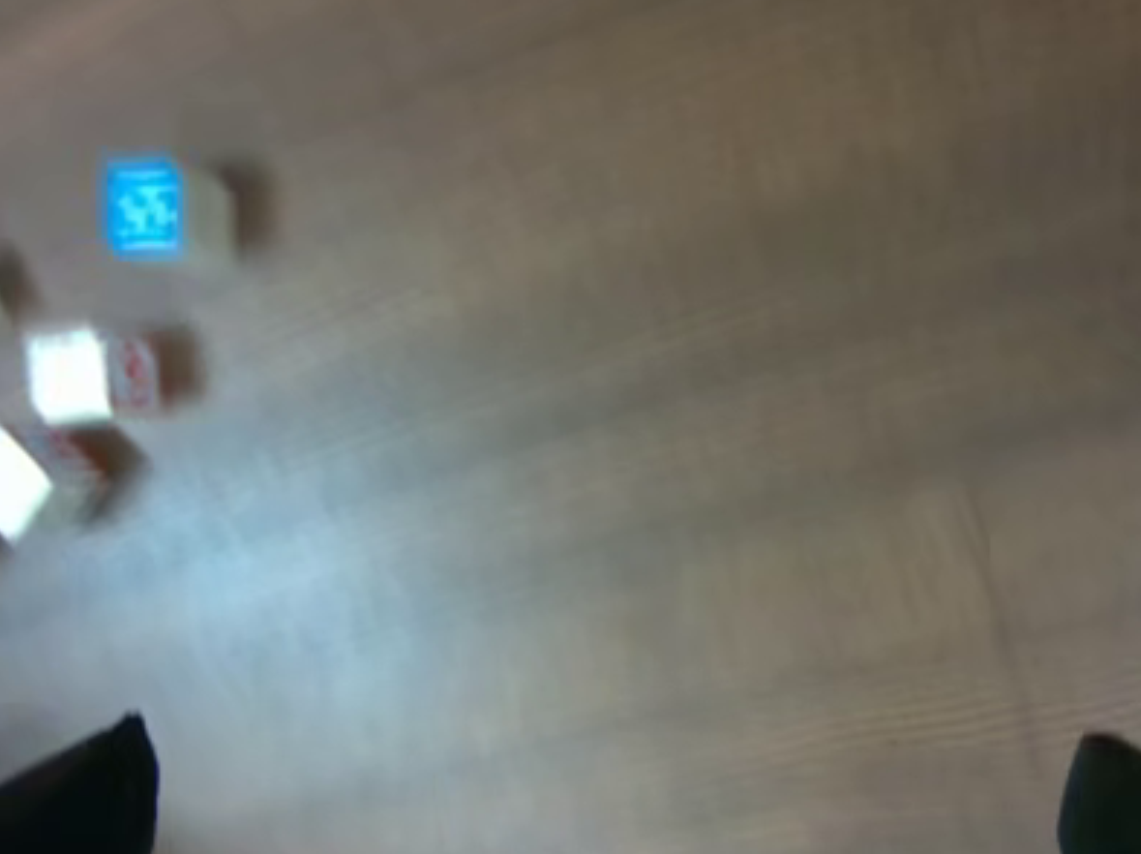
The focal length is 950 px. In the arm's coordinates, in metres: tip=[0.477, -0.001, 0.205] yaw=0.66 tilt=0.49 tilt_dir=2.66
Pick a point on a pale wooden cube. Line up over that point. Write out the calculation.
Pale wooden cube: at (27, 480)
Spot straight below the gripper: (756, 548)
Gap right in the image ≈ -0.262 m
Gap up in the image ≈ 0.020 m
Image right, in the arm's axes = (cos(yaw), sin(yaw)) = (cos(0.66), sin(0.66)) = (0.790, 0.613)
Image up, in the arm's axes = (-sin(yaw), cos(yaw)) = (-0.613, 0.790)
Move = gap right × image right + gap up × image up = -0.262 × (0.790, 0.613) + 0.020 × (-0.613, 0.790) = (-0.219, -0.145) m
Target = tip + move = (0.477, -0.001) + (-0.219, -0.145) = (0.258, -0.146) m
Distance to move = √((-0.219)² + (-0.145)²) = 0.263 m
Lined up already (within 0.02 m)? 0.263 ≥ 0.02, so no
